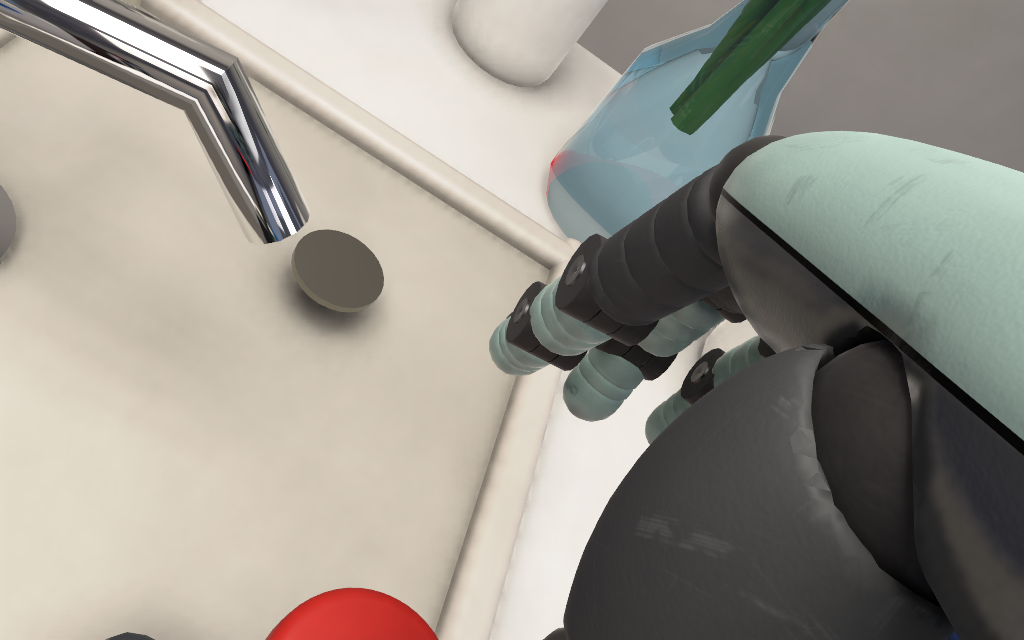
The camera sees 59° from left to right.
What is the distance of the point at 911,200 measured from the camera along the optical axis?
8.4cm

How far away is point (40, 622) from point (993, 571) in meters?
0.441

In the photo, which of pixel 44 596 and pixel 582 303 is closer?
pixel 582 303

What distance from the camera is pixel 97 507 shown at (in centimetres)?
44.7

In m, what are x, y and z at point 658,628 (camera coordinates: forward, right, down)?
(0.080, 0.013, 0.027)

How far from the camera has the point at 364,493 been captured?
529mm

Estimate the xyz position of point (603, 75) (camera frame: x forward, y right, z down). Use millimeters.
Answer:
(985, 99, -264)

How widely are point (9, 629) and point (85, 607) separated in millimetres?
32

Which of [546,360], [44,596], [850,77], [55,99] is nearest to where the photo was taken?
[546,360]

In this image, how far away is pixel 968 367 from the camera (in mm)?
65

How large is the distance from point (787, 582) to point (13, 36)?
2.079 feet

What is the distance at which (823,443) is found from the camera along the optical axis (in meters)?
0.075

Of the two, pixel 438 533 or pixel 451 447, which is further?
pixel 451 447

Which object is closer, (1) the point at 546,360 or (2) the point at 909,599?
(2) the point at 909,599

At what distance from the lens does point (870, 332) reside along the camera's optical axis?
0.265ft

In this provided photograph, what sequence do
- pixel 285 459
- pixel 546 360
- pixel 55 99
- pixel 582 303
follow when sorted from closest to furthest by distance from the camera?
1. pixel 582 303
2. pixel 546 360
3. pixel 285 459
4. pixel 55 99

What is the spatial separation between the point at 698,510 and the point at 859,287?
25 millimetres

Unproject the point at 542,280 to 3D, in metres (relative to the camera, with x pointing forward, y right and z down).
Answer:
(0.716, 0.024, -0.031)

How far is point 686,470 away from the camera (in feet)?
0.264

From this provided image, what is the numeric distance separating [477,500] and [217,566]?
16.6 cm

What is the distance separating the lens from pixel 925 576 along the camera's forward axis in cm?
6.9

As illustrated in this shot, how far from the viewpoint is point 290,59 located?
2.403 ft

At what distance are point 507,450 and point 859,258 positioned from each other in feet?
1.676
